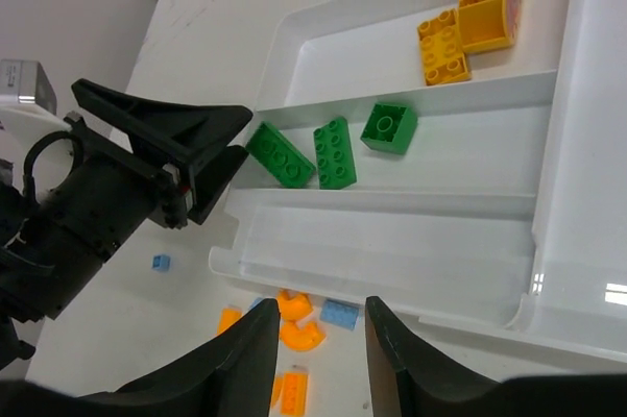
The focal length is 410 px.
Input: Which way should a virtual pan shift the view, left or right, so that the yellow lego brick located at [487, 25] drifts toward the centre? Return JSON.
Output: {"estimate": "right"}
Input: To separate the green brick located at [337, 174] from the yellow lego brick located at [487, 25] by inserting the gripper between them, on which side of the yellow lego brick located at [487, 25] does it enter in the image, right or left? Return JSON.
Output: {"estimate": "left"}
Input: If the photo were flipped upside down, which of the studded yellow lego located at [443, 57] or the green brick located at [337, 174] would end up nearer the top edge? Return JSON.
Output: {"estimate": "the green brick"}
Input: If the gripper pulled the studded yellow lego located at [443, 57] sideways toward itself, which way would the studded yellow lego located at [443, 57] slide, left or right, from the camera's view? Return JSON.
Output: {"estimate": "left"}
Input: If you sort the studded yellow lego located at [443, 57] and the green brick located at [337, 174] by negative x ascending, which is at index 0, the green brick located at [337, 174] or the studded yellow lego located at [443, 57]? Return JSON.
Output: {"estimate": "the studded yellow lego"}
